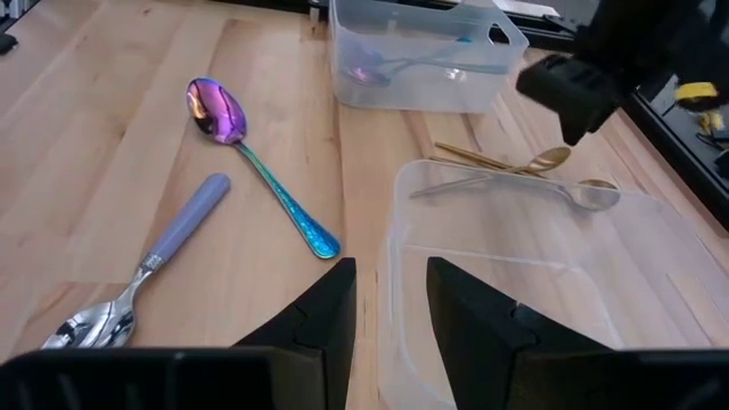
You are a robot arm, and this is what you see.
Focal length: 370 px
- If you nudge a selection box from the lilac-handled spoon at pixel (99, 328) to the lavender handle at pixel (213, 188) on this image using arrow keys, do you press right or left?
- Right
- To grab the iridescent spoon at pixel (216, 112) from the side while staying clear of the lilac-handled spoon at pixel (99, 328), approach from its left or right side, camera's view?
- Right
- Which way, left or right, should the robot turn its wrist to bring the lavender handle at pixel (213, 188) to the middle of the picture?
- Left
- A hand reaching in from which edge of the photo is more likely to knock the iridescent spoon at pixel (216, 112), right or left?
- Left
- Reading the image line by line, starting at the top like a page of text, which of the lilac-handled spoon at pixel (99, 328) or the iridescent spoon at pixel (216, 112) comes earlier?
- The iridescent spoon
